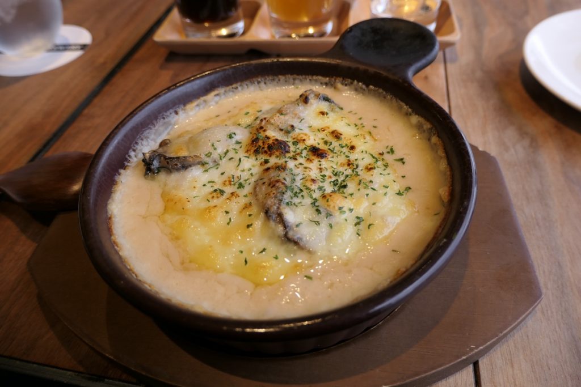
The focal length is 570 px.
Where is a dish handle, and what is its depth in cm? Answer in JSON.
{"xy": [387, 46], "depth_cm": 31.2}
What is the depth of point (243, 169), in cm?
27.4
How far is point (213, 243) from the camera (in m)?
0.247
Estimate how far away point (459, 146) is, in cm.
25.0
